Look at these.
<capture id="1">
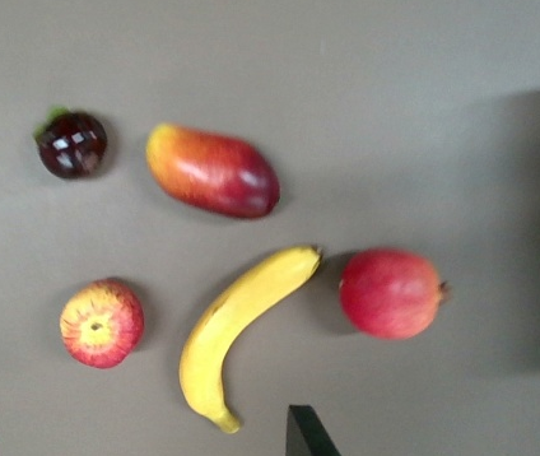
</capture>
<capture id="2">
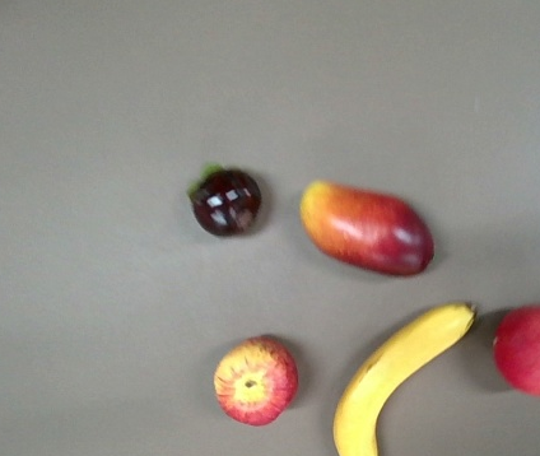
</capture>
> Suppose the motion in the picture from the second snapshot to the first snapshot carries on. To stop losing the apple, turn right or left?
Left.
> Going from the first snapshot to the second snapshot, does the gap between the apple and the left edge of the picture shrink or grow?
Grow.
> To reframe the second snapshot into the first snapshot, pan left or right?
Right.
